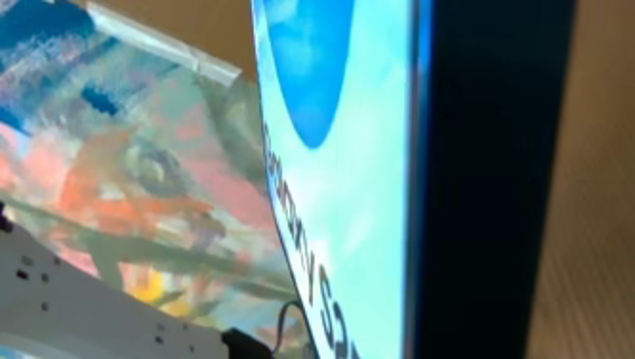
**Question:** Depth of point x=193, y=39 from the viewer (cm)? Reply in plain English.
**Answer:** The camera is 90.7 centimeters from point x=193, y=39.

**Question:** Depth to point x=208, y=56, please. Use cm. Reply in plain English.
**Answer:** Somewhere near 92.8 centimeters.

**Question:** Could you estimate how far point x=172, y=136 is from the camera (cm)? Reply in plain English.
**Answer:** 103.2 centimeters, roughly.

**Question:** What's the camera's distance to point x=594, y=190 (cm)? Reply in plain English.
**Answer:** It's about 42.4 centimeters away.

**Question:** Is point x=628, y=134 farther from the camera than point x=184, y=144, or is it the other way around? Reply in plain English.
**Answer:** Point x=184, y=144 is the more distant one.

**Question:** Please tell me the depth of point x=2, y=146 as seen from the camera. Use cm. Reply in plain English.
**Answer:** 101.4 centimeters.

